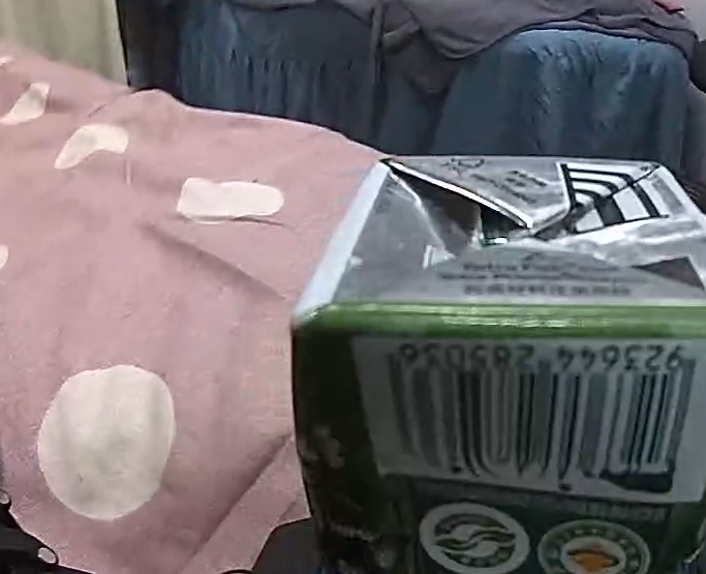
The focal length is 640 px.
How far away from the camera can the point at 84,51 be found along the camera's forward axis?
1.43 metres

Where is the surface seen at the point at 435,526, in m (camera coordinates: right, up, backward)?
(0.009, -0.028, -0.071)

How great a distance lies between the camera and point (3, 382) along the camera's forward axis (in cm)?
27.6

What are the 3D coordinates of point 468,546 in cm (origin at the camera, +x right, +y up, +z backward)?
(1.3, -3.2, -7.2)

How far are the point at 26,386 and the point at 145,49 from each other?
1.89m

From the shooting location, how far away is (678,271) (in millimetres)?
63

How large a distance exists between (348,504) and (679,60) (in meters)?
1.14

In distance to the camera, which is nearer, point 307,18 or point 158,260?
point 158,260

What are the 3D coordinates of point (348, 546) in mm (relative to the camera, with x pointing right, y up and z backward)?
(-2, -33, -77)

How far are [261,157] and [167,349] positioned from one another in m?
0.20

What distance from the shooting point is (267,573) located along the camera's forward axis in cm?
8.9

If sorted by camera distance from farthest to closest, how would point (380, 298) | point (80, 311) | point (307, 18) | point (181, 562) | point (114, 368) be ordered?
point (307, 18)
point (80, 311)
point (114, 368)
point (181, 562)
point (380, 298)

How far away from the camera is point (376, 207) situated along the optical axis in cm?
8.4

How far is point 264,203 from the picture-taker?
0.38m

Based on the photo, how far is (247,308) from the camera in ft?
0.97

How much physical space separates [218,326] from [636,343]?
0.824 ft

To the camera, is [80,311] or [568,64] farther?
[568,64]

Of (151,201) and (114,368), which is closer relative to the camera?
(114,368)

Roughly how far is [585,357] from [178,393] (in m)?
0.23

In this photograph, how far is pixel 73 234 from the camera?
1.243 feet

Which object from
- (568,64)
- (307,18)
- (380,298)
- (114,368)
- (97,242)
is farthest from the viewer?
(307,18)

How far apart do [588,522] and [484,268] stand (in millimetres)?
32

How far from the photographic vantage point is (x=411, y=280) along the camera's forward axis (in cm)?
6.4
